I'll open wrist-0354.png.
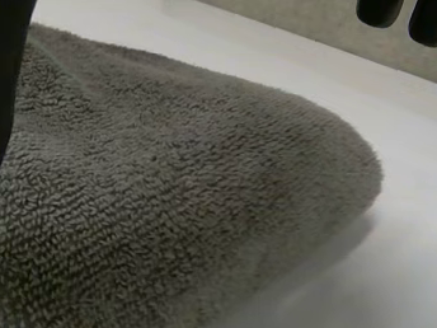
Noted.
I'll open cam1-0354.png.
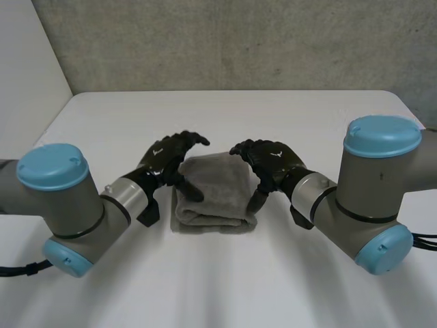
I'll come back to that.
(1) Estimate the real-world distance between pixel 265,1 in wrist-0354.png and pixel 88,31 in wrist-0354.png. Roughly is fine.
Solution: ~29 centimetres
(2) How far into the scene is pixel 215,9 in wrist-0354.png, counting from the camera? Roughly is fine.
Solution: 83 centimetres, roughly.
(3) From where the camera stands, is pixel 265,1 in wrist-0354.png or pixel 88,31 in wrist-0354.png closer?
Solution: Pixel 88,31 in wrist-0354.png is closer to the camera.
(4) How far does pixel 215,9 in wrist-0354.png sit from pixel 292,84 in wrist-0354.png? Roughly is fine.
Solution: About 32 centimetres.
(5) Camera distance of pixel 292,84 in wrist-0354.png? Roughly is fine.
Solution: Maybe 57 centimetres.
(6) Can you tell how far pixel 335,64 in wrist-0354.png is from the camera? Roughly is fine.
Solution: 66 centimetres or so.
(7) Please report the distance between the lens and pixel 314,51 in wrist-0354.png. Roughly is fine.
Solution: 70 centimetres, roughly.
